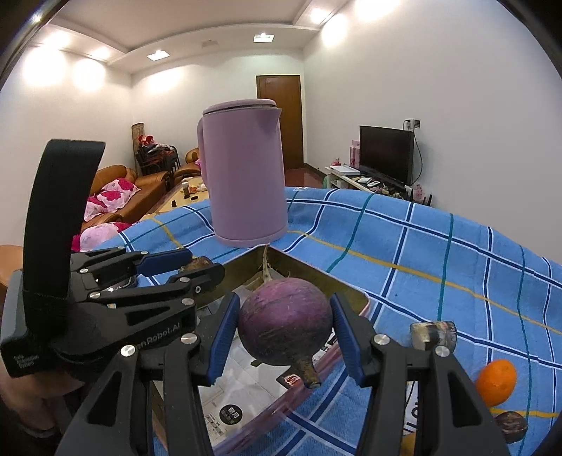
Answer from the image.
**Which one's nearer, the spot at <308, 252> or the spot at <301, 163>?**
the spot at <308, 252>

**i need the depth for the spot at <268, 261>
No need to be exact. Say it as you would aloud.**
two hundred seventy-three millimetres

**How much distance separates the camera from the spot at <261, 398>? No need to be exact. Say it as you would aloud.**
one hundred forty-one millimetres

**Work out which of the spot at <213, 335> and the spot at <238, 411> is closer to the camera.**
the spot at <213, 335>

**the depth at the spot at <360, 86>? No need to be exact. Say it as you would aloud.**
one thousand eight hundred seventy millimetres

